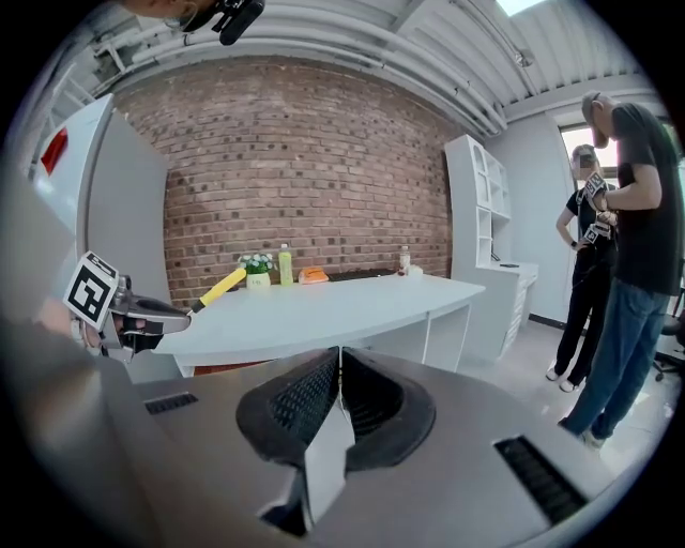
Range to the spot at pixel (395,200)?
a) 43.1 in b) 88.3 in
=> a)
What depth does the camera see the spot at pixel (234,341) at?
a) 12.4 in b) 4.3 in c) 7.3 in
=> a)
The spot at pixel (204,224) is how far from the camera?
a) 16.4 in b) 27.9 in
=> b)
Estimate depth: the spot at pixel (394,133).
a) 40.1 in b) 150.7 in c) 20.7 in d) 77.7 in
=> a)
